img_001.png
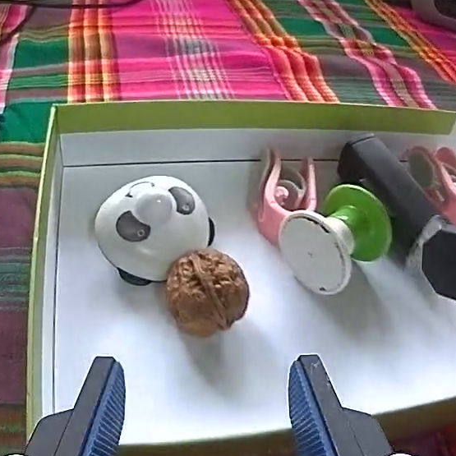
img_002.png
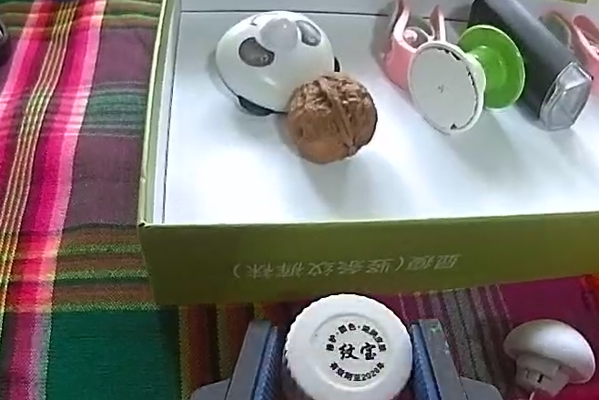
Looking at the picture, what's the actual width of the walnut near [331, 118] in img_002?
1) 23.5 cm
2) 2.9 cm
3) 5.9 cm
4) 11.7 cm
2) 2.9 cm
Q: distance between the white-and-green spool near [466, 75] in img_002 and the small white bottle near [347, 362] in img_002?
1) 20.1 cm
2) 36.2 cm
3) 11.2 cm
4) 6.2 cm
3) 11.2 cm
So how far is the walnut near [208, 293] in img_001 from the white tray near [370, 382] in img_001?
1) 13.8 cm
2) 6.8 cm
2) 6.8 cm
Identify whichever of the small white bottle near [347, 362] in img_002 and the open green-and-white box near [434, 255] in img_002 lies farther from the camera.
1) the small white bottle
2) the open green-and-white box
2) the open green-and-white box
